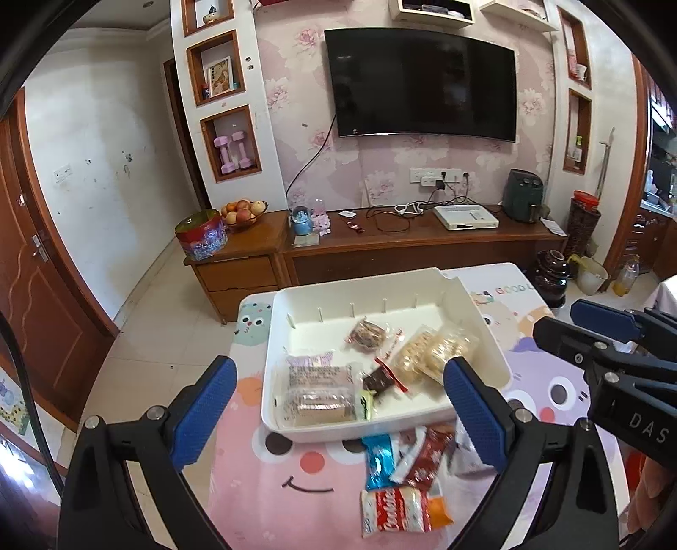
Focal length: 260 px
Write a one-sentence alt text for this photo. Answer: Gripper jaws reach over a table with a cartoon-patterned cover, where packaged snacks lie in and beside a white tray in a living room.
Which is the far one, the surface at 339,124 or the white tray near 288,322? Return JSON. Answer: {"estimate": "surface at 339,124"}
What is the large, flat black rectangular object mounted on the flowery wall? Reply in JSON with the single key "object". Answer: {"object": "television"}
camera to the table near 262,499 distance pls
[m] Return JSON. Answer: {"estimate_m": 0.243}
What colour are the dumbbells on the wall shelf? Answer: Pink or light purple
